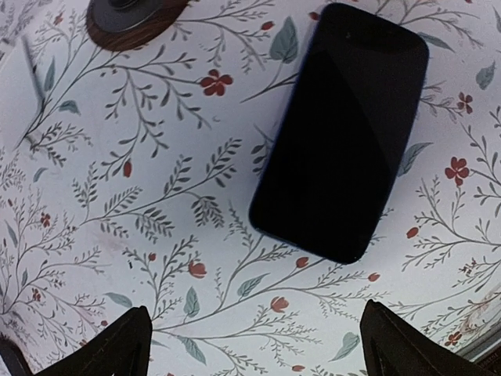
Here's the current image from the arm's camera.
I'm trying to figure out the layout here. Is the phone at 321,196 on the left or the right of the round-based stand at 120,25 in the photo? Answer in JSON.
Answer: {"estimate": "right"}
Does the phone need to move down or up in the image so that it reaches the round-based stand at 120,25? Answer in JSON.
Answer: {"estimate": "up"}
